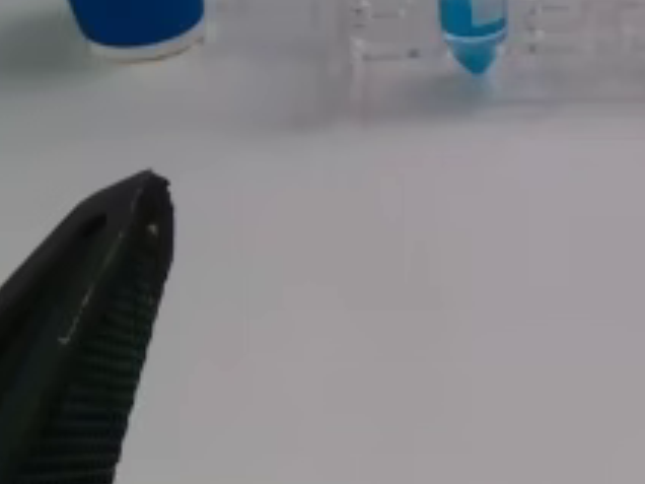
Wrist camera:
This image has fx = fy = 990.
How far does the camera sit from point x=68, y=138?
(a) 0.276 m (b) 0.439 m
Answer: (b) 0.439 m
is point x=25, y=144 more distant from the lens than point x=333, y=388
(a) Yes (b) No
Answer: (a) Yes
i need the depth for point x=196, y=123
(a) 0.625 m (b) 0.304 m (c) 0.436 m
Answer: (c) 0.436 m
